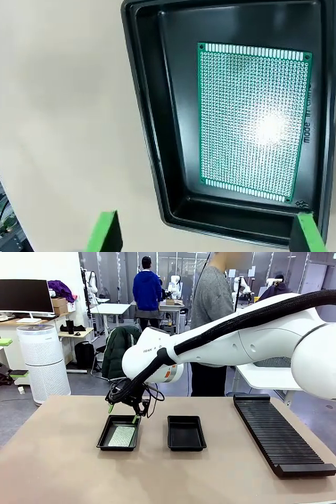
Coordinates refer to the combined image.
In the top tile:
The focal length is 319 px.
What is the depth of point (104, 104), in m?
0.280
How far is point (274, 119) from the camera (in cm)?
22.3
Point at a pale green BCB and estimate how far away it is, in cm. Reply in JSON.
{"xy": [255, 120], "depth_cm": 22.9}
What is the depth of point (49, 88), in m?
0.302
